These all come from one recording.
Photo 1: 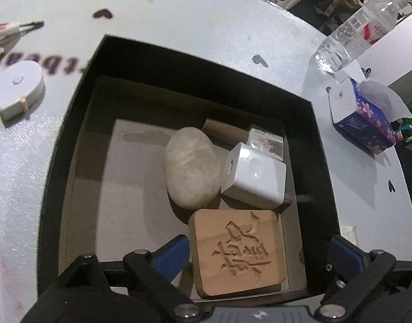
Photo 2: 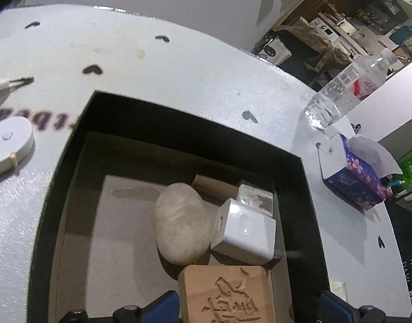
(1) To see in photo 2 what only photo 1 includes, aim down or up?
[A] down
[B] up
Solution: [A]
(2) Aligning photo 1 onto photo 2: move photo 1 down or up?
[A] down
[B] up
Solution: [A]
